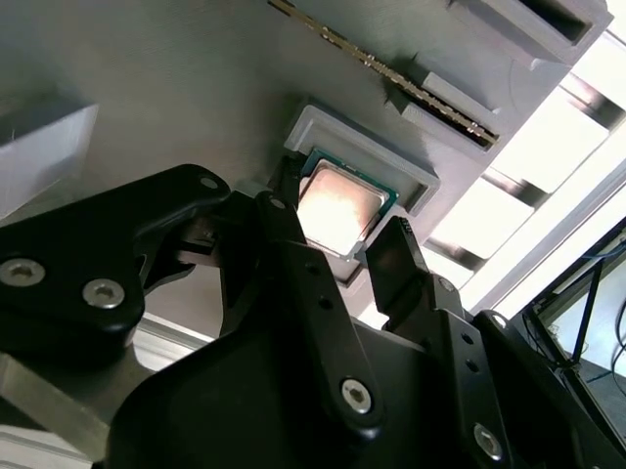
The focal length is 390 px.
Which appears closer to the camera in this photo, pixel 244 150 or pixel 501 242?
pixel 244 150

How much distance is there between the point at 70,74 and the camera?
0.137 m

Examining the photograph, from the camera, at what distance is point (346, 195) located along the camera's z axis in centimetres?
14.4

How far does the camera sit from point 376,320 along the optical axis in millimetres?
200

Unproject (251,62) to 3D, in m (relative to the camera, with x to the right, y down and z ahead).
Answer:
(-0.021, -0.059, 0.133)

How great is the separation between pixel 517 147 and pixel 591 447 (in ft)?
0.365

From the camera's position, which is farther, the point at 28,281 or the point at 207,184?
the point at 207,184

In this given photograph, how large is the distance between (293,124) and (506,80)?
76 millimetres

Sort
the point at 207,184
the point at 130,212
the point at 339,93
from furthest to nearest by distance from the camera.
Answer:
the point at 339,93, the point at 207,184, the point at 130,212

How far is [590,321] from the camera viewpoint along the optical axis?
1.166 m

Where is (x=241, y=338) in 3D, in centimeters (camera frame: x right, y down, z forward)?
(-1.3, 2.0, 7.3)

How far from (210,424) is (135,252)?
4.2 centimetres

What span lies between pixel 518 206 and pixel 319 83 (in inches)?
4.02

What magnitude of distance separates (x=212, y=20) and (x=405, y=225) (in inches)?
3.82

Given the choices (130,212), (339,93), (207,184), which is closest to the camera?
(130,212)

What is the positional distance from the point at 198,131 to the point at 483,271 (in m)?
0.145

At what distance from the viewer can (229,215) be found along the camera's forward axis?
111mm

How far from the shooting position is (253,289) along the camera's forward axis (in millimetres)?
97

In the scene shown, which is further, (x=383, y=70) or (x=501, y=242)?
(x=501, y=242)

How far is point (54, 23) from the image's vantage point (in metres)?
0.129

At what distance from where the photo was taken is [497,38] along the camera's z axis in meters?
0.126

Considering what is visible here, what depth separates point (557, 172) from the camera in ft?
0.523

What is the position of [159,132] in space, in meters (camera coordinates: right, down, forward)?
(-0.058, -0.038, 0.148)
